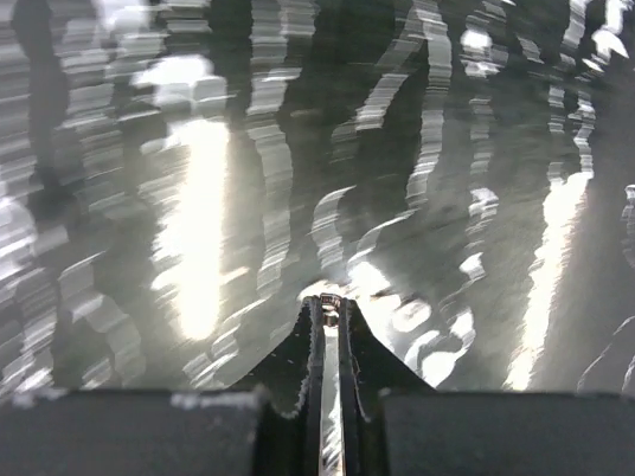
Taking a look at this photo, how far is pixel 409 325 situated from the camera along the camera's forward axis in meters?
0.243

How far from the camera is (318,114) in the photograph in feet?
0.713

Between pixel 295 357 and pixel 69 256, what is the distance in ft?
0.674

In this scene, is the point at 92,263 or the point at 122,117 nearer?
the point at 122,117

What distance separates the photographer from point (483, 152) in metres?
0.214

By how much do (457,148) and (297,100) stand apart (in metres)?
0.078

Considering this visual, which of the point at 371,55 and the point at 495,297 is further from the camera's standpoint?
the point at 495,297

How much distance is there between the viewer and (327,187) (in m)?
0.227

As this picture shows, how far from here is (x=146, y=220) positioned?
0.798 feet

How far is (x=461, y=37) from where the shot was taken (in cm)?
20.1

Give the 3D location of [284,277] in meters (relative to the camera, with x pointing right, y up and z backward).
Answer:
(-0.017, -0.021, -0.244)

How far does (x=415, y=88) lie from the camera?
0.209m

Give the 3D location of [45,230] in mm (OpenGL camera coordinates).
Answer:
(-145, 4, -251)

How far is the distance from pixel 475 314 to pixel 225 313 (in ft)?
0.438

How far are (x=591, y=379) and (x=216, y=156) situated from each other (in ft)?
0.755

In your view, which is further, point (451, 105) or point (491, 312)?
point (491, 312)

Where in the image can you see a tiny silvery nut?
(329, 302)

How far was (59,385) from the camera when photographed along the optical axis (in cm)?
28.2
